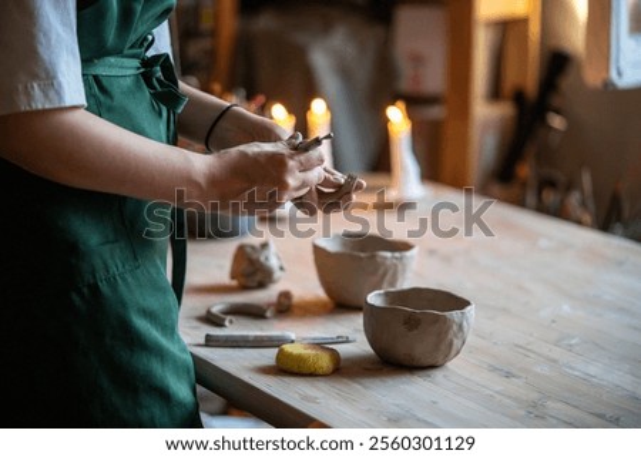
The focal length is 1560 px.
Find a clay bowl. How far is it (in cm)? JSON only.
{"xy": [416, 325], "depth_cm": 165.3}
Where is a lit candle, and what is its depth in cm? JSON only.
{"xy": [402, 154], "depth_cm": 257.0}
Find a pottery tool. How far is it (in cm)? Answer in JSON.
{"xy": [269, 339], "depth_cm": 176.2}
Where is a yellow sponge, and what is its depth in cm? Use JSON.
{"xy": [308, 359], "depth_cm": 166.1}
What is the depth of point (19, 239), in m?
1.564
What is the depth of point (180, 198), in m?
1.551
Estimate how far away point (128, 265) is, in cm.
160.2
